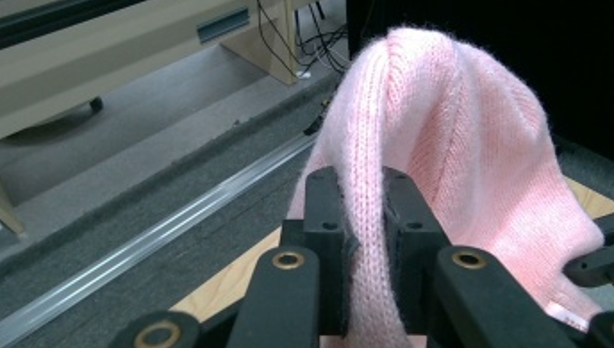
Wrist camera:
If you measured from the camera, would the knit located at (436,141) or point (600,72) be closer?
The knit located at (436,141), I think.
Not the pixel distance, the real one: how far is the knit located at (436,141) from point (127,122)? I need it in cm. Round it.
It comes to 165 cm.
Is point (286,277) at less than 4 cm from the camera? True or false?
false
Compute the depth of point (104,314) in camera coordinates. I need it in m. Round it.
Roughly 1.06 m.
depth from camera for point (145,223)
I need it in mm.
Point (145,223) sits about 1246 mm away.
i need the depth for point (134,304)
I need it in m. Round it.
1.08 m or so.
